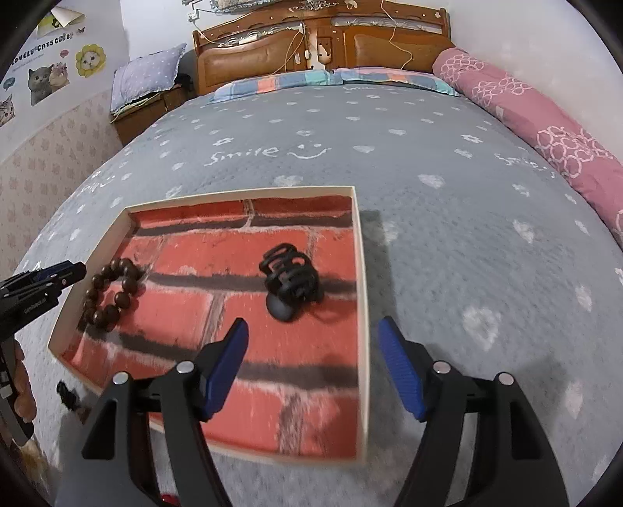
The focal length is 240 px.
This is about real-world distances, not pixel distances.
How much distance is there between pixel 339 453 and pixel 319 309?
111mm

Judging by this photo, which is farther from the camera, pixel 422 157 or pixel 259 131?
pixel 259 131

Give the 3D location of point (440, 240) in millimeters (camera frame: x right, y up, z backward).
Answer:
(133, 17, -224)

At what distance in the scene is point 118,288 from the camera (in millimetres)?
215

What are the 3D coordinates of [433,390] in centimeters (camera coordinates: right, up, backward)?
(4.1, -4.6, -6.5)

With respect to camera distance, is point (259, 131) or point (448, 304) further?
point (259, 131)

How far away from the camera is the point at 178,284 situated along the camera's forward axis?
0.702 ft

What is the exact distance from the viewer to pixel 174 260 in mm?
237

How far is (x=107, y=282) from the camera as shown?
0.727ft

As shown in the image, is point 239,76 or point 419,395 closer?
point 419,395

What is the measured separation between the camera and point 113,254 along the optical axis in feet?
0.828

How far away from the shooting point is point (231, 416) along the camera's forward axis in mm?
133

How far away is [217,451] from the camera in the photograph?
0.114 m

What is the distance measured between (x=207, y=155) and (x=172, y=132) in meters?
0.447

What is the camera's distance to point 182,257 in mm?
238

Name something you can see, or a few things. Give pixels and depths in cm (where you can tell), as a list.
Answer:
- pink rolled quilt (545,113)
- shallow tray (242,195): 25.9 cm

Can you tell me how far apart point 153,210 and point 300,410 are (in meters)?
0.303

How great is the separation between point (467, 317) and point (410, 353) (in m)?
0.121
